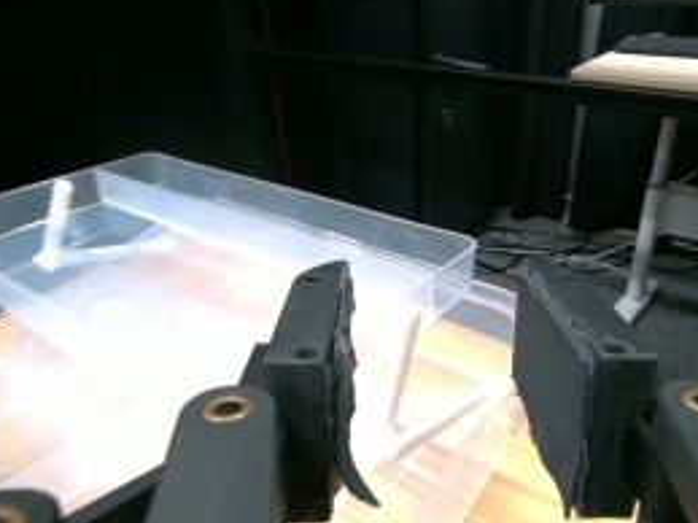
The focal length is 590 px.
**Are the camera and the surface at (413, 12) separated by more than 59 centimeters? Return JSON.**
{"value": true}

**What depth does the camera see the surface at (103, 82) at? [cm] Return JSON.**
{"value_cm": 132.4}

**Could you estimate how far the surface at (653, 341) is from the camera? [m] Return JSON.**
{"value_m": 1.538}

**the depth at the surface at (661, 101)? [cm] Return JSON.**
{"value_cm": 98.0}

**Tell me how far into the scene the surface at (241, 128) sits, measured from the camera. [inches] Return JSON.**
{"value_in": 62.7}

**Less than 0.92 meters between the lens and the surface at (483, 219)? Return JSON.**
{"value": false}

